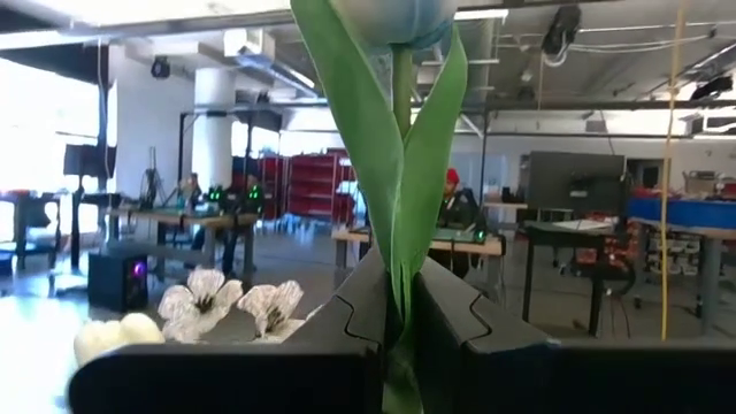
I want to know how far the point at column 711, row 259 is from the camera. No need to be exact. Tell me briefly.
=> Maybe 9 ft.
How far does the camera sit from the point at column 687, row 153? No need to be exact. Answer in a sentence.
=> It's about 16 ft away.
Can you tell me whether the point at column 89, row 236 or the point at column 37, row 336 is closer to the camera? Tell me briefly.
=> the point at column 37, row 336
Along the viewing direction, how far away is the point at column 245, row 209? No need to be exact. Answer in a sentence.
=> The point at column 245, row 209 sits about 11 ft away.
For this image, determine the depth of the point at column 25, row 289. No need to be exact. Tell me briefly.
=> Approximately 11 ft.
